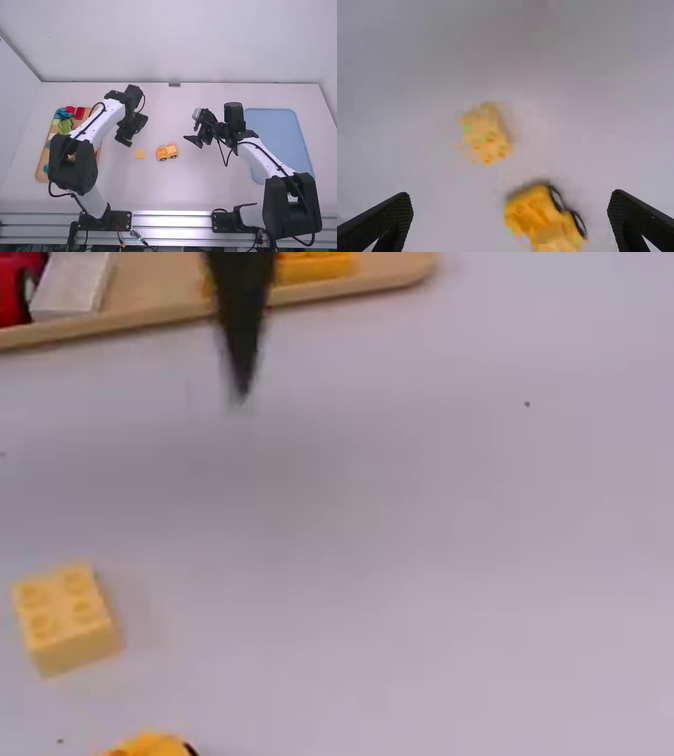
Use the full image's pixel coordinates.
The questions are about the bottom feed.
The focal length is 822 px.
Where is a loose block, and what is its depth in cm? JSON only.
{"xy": [68, 619], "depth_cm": 31.2}
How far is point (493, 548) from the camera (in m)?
0.375
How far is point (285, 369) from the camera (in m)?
0.444
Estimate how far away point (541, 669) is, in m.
0.338
